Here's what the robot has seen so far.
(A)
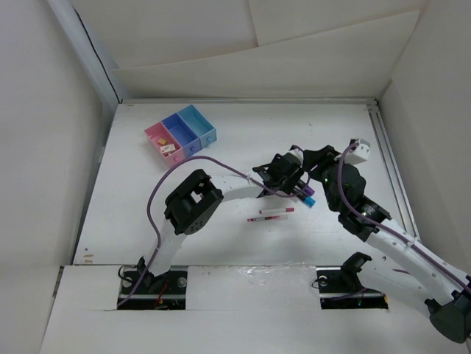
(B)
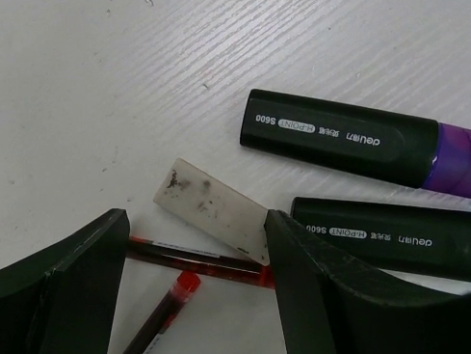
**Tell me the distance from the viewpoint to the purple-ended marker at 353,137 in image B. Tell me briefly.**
Depth: 14.7 centimetres.

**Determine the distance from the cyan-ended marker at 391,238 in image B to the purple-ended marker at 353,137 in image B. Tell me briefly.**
Just about 4.2 centimetres.

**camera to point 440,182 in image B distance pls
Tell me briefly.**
Close to 14.8 centimetres.

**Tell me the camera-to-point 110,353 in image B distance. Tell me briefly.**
About 17.0 centimetres.

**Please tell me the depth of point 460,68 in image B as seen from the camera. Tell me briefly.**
Close to 15.8 centimetres.

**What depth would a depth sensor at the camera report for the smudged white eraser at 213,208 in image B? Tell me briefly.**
Roughly 15.3 centimetres from the viewpoint.

